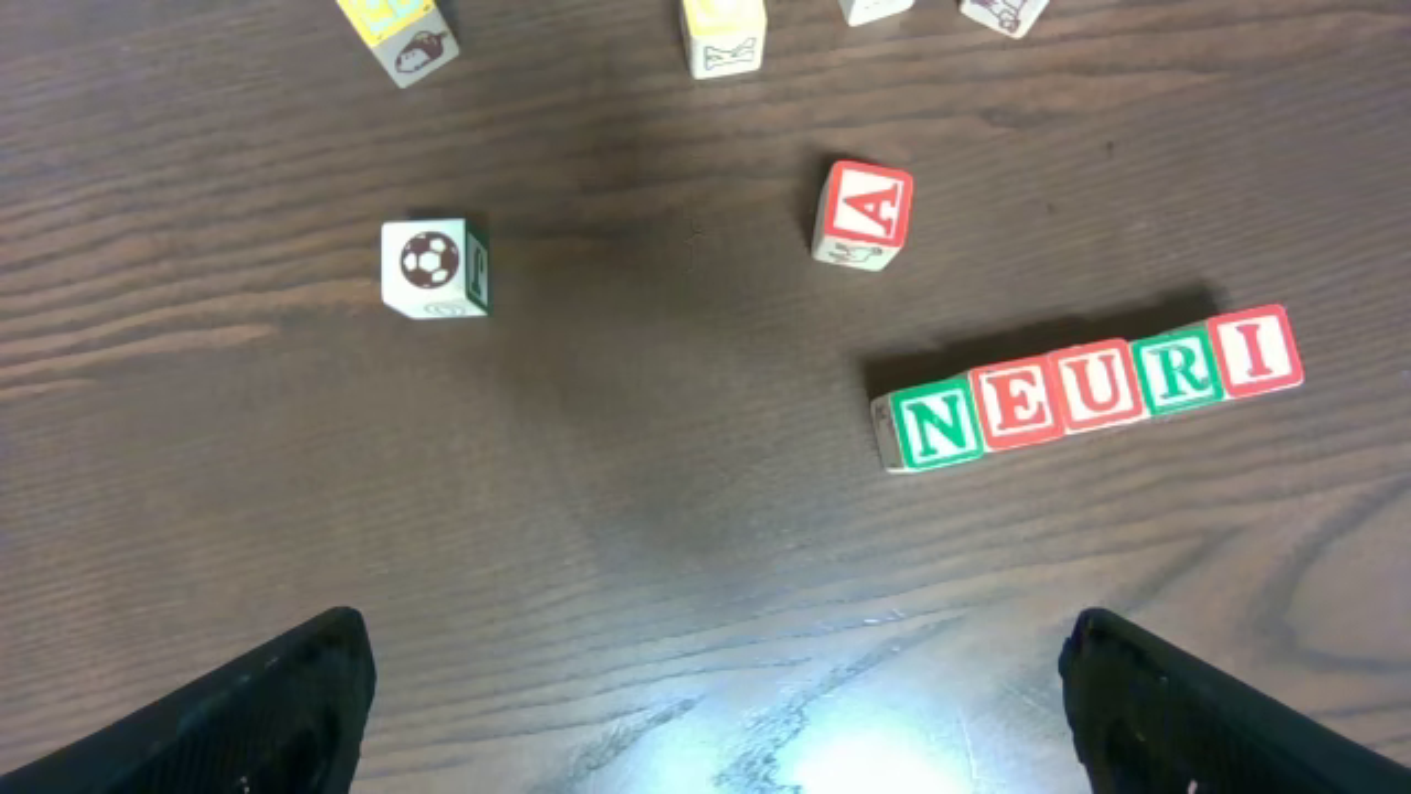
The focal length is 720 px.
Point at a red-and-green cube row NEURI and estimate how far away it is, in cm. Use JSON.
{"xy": [1105, 384], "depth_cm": 25.7}
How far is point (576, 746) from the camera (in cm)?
26.8
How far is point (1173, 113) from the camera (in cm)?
30.0
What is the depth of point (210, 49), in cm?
29.6
